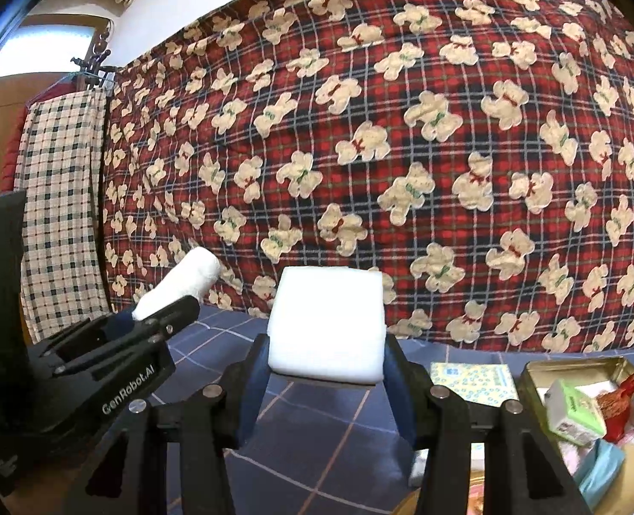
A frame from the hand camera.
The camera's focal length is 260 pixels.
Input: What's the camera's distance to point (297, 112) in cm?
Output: 36
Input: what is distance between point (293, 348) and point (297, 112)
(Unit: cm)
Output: 36
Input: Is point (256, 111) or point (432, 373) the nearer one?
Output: point (432, 373)
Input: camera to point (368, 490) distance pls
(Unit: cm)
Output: 14
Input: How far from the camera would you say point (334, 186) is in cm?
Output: 36
